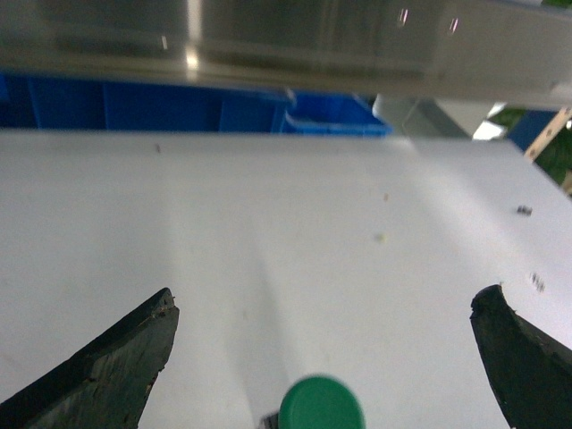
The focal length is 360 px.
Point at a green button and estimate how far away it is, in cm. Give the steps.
Pixel: (322, 407)
Endpoints: (282, 401), (357, 401)
Apparent size = 357 - 282 = 75 px
True size ≈ 3.6 cm
Distance = focal length × true size / apparent size = 360 × 3.6 / 75 = 17.3 cm
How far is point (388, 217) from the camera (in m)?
0.385
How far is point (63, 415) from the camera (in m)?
0.060
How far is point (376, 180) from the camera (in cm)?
42.9
